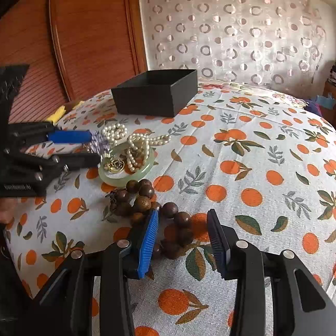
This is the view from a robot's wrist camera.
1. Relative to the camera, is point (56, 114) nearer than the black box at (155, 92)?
no
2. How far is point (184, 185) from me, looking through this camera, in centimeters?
Its depth is about 15 cm.
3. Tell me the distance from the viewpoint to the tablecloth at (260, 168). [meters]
The tablecloth at (260, 168) sits about 0.15 m away.
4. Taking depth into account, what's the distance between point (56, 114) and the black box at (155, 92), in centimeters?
About 56 cm, straight-line.
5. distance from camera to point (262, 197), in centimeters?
The depth is 13 cm.
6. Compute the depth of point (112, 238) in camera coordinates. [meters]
0.13 m or so.
